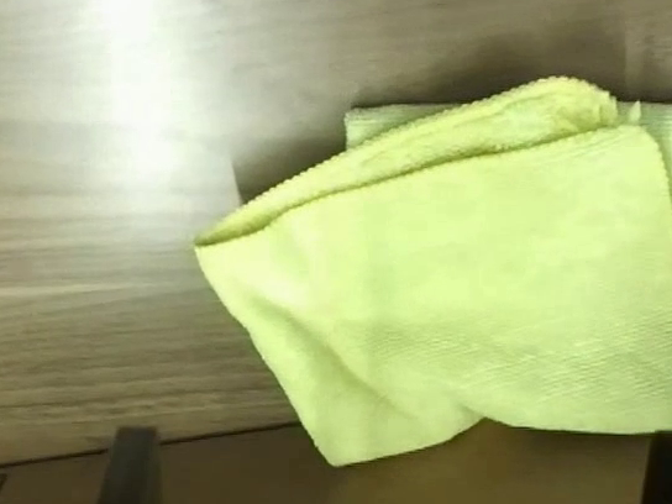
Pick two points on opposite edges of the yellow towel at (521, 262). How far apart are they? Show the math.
Real span ≈ 12.2 cm
Endpoints: (506, 93), (536, 427)
Apparent span = sqrt((536 - 506)^2 + (427 - 93)^2) = 335 px
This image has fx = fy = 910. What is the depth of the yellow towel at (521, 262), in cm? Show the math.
Depth = focal length * real span / apparent span = 910 * 12.2 / 335 = 33.1 cm
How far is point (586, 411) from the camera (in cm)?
33.1
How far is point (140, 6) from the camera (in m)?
0.326
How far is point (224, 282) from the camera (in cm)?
33.1
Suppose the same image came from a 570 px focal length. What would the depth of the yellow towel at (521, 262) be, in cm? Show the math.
Depth = focal length * real span / apparent span = 570 * 12.2 / 335 = 20.8 cm
